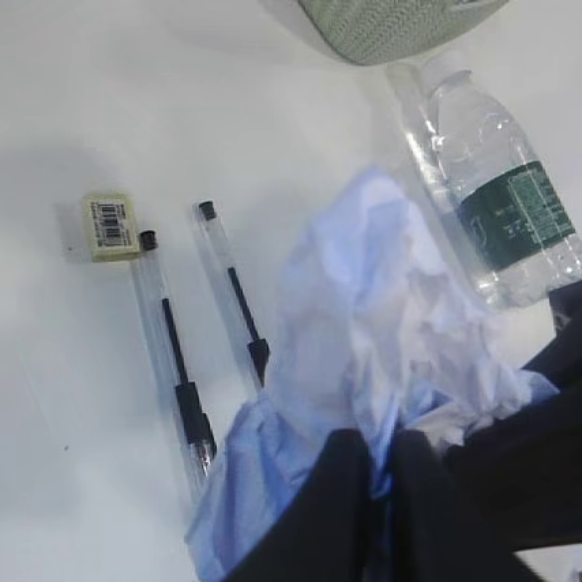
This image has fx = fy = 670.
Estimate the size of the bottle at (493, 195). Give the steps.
Actual span ≈ 18.7 cm
Edge pixels: (428, 63), (544, 296)
Apparent span = √((544 − 428)² + (296 − 63)²) = 260 px
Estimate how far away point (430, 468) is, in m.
0.10
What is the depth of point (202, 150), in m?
0.38
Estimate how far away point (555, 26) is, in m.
0.58
